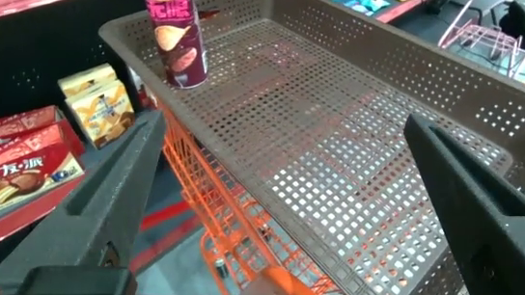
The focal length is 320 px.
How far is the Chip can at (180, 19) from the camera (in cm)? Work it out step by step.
Actual span ≈ 5.9 cm
Opposite edges: (153, 24), (198, 17)
Span in pixels = sqrt((198 - 153)^2 + (24 - 17)^2) = 46 px
Depth = focal length * actual span / span in pixels = 320 * 5.9 / 46 = 41.0 cm
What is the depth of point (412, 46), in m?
0.451
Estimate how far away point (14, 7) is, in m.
0.428
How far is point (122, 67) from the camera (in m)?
0.821
